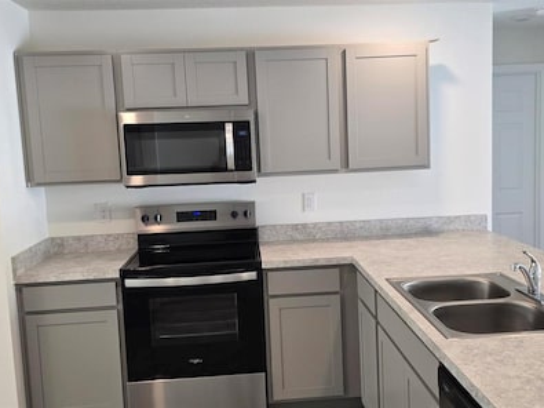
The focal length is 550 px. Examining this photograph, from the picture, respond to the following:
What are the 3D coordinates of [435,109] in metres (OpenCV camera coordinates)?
(1.01, -0.58, 3.35)

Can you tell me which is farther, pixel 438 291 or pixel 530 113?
pixel 530 113

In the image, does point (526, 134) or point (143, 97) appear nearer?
point (143, 97)

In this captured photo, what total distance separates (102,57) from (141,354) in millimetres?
1554

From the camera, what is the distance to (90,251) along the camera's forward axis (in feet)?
10.7

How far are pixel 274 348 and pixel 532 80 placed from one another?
10.4 feet

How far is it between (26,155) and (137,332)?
111cm

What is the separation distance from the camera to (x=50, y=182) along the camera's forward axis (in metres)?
2.98

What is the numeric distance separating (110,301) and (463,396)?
1869 millimetres

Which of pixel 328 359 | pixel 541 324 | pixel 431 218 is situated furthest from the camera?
pixel 431 218

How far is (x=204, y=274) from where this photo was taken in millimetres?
2754

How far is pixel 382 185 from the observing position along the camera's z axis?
3392mm

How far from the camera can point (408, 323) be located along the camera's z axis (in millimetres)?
1812

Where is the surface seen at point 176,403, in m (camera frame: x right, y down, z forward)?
(-0.49, 1.02, 2.82)

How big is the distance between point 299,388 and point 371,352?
1.73 feet

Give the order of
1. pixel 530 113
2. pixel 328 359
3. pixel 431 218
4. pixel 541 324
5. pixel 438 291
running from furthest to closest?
pixel 530 113 > pixel 431 218 > pixel 328 359 > pixel 438 291 > pixel 541 324

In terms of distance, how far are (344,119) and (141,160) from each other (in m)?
1.13

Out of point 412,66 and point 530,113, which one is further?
point 530,113

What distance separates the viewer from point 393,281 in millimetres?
2223

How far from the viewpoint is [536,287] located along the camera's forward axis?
1.88 meters

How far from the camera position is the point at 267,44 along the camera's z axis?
3241 millimetres

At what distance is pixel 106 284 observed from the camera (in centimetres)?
275

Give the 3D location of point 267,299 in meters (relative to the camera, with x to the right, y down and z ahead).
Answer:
(-0.02, 0.50, 2.85)
